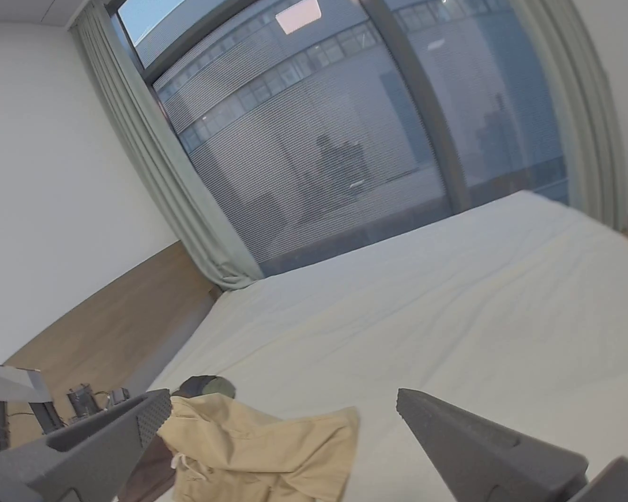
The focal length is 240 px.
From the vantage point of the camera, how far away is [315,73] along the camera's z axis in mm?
1194

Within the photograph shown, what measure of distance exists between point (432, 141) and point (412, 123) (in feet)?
0.464

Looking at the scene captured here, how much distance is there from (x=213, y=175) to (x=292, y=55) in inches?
33.91

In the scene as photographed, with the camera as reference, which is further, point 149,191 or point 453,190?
point 149,191

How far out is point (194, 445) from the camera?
0.347 metres

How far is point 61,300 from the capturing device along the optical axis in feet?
2.328

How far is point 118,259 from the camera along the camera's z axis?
1.042 m

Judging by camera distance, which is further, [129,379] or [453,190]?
[453,190]

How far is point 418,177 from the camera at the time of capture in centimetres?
132.6

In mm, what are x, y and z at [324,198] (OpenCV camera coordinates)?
(64, -311, 1452)

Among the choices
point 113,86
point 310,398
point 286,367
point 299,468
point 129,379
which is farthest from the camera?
point 113,86

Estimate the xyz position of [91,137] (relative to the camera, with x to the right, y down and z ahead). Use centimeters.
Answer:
(-132.9, -73.2, 107.6)

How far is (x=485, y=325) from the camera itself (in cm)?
52.9

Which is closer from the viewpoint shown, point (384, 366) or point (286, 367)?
point (384, 366)

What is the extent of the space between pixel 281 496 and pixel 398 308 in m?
0.590

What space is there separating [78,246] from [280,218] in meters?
1.141

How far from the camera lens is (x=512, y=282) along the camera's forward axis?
1.971ft

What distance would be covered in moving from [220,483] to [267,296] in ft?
3.054

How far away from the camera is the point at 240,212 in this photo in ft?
5.075

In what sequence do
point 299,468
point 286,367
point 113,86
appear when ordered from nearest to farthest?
point 299,468 < point 286,367 < point 113,86

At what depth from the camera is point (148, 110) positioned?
1.186 metres

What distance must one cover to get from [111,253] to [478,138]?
1.958m

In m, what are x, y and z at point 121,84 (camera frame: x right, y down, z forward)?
(-1.176, -1.099, 1.117)
